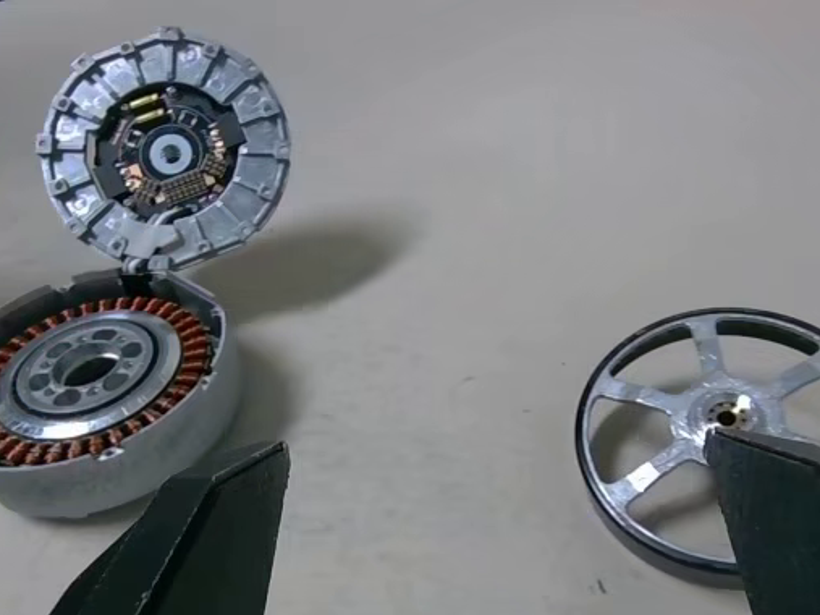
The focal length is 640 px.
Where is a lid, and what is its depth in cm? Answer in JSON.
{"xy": [164, 146], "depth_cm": 23.5}
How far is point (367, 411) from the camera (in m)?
0.218
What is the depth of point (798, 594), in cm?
7.9
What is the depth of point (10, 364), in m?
0.206
